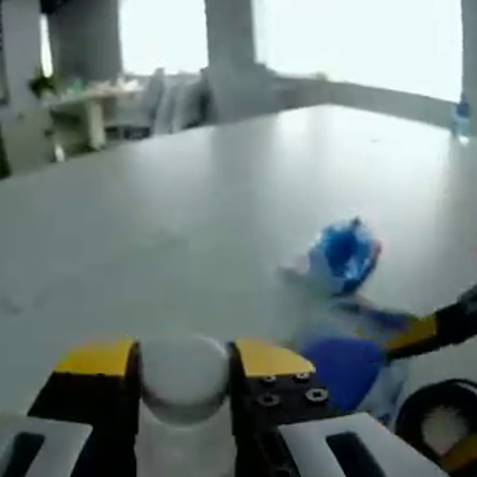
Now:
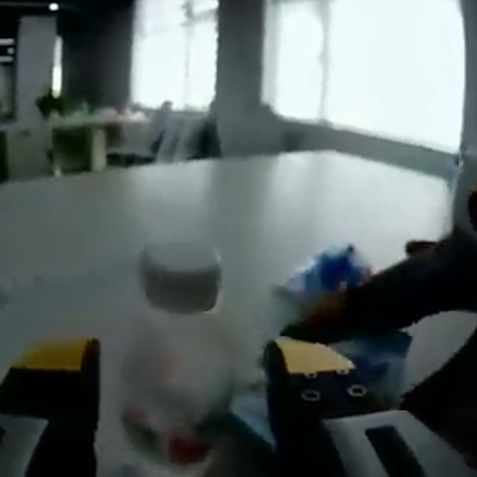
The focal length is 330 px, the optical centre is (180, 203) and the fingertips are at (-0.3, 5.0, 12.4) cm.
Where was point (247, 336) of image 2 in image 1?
[257, 324]
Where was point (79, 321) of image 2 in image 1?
[98, 321]
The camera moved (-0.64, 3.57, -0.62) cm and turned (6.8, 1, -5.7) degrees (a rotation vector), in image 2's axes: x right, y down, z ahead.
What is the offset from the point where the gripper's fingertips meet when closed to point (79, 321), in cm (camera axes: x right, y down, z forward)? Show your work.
In image 1: (98, 321)
Lens distortion: large, but it has little effect on this depth
Corrected for the turn = (98, 321) rotated by (-6.8, -1, 5.7) degrees = (74, 358)
Shift in y = 358 − 321 = 37 px
Pixels from centre = 358 − 203 = 155 px
Depth = (focal length × move down − pixels from centre × move ahead) ÷ shift = (330 × 3.57 − 155 × (-0.62)) ÷ 37 = (1178.1 − (-96.1)) ÷ 37 = 1274.2 ÷ 37 = 34.4 cm
Right of the camera ≈ -11.4 cm
Down from the camera ≈ 13.3 cm
From the fingertips = (right, down, depth) − fingertips = (-11.4, 13.3, 34.4) − (-0.3, 5.0, 12.4) = (-11.1, 8.3, 22.0) cm
Between the fingers? no
